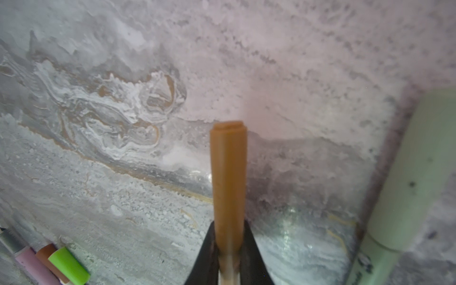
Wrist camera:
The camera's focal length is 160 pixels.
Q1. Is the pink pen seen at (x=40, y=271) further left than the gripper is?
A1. Yes.

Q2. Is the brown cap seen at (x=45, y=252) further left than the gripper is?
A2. Yes.

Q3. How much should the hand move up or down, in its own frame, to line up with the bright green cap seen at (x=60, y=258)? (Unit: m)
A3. Move the gripper 0.079 meters down.

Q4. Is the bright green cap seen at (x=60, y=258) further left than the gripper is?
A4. Yes.

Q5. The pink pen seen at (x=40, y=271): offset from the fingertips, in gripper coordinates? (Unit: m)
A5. You'd move 0.233 meters left, 0.137 meters down and 0.045 meters forward.

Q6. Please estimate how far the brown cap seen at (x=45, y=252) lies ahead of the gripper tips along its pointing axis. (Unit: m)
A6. Roughly 0.033 meters ahead of the tips.

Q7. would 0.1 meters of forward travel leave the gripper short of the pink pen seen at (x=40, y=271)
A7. No.

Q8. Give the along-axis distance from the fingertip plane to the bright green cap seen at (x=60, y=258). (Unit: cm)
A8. 2.7 centimeters ahead.

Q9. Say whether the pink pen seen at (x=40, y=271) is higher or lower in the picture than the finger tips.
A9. In the picture, the pink pen seen at (x=40, y=271) appears lower than the finger tips.

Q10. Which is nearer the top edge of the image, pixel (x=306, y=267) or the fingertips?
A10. The fingertips are closer to the top edge than pixel (x=306, y=267).

